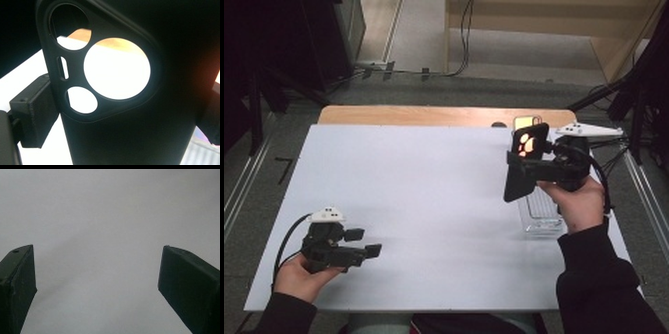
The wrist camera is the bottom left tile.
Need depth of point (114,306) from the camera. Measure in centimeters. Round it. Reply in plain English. From the lens, point (114,306) is about 17 cm away.
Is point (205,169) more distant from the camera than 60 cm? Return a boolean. False
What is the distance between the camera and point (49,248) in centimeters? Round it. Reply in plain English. From the look of it, point (49,248) is 16 cm from the camera.
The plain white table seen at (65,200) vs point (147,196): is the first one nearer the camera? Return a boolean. True
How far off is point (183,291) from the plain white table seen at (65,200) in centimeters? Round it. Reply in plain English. Point (183,291) lies at a distance from the plain white table seen at (65,200) of about 13 cm.
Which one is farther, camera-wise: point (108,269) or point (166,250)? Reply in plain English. In this photo, of point (108,269) and point (166,250), the more distant one is point (108,269).
